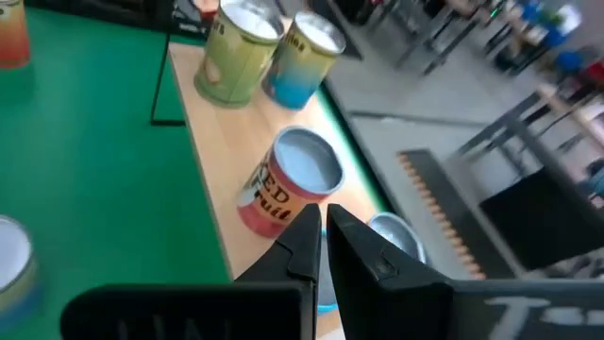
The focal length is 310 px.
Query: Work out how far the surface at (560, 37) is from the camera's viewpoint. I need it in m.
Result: About 3.940 m
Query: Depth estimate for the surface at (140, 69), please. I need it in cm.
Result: About 51.7 cm
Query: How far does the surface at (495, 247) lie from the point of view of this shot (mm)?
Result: About 2139 mm
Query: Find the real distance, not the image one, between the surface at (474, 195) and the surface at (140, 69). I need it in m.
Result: About 2.556 m
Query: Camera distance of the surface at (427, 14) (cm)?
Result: About 298.9 cm
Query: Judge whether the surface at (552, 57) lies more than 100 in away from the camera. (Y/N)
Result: Y
